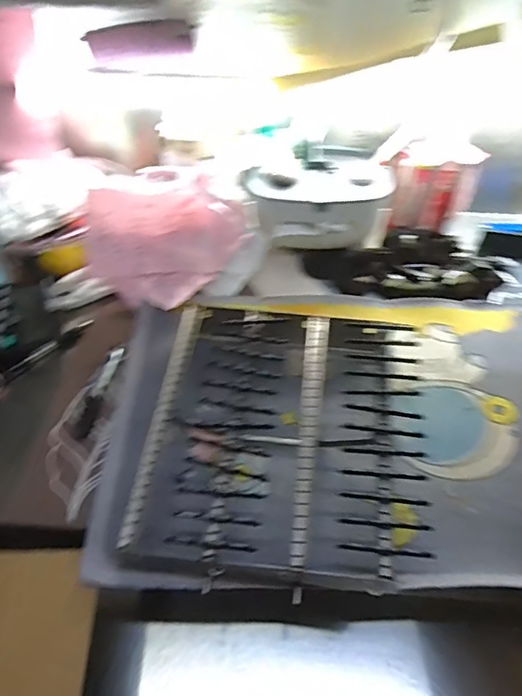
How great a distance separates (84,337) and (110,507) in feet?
0.819

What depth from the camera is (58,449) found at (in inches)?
22.50

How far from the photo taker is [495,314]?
0.704m

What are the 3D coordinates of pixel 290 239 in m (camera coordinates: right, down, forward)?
(0.043, -0.162, 0.754)

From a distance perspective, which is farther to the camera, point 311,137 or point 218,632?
point 311,137

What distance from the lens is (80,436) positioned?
582mm

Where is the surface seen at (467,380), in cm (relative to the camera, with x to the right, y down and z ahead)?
(26.2, 4.1, 64.0)

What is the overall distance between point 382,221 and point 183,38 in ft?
1.351

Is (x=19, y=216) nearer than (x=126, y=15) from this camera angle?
Yes

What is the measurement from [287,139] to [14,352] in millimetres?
511

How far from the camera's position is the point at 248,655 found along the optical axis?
57.3cm

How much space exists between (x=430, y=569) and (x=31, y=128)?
808 mm

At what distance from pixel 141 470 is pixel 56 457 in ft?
0.440

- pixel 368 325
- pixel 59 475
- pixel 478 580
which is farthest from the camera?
pixel 368 325

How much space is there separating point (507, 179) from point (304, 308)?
53.0cm

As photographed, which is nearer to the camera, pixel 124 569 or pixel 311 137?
pixel 124 569

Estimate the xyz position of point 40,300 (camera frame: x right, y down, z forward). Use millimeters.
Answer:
(-301, -65, 693)

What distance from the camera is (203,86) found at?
0.774 meters

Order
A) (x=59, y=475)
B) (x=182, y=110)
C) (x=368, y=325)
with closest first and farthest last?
(x=59, y=475) < (x=368, y=325) < (x=182, y=110)

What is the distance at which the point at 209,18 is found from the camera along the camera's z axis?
2.327 ft

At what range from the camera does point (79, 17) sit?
0.760m

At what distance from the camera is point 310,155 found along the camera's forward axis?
793 mm

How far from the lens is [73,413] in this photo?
0.598 metres
